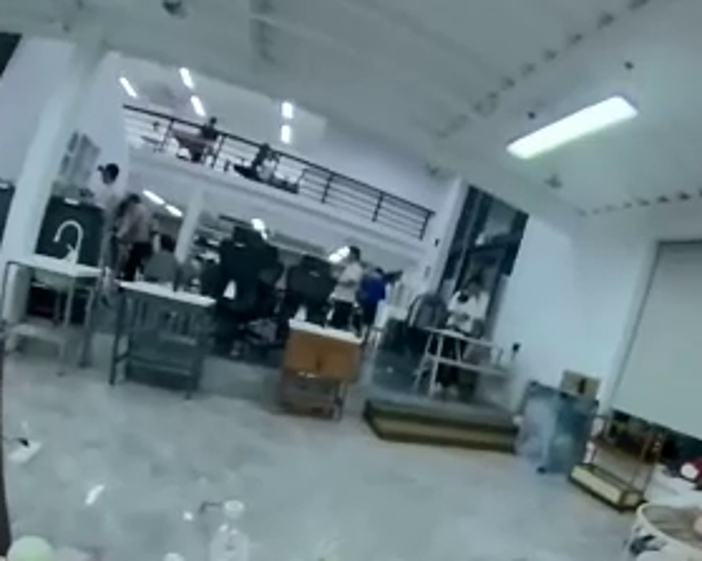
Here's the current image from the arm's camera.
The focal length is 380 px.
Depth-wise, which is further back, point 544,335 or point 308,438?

It would be point 544,335.

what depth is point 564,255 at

Roughly 412 centimeters.

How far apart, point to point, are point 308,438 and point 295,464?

Approximately 49 centimeters.

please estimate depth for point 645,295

About 295 centimeters from the camera.

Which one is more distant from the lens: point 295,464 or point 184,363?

Looks like point 184,363.

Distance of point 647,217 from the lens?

Close to 302 centimeters.

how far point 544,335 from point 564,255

approx 103 centimeters

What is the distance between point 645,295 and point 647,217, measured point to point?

Approximately 80 centimeters.

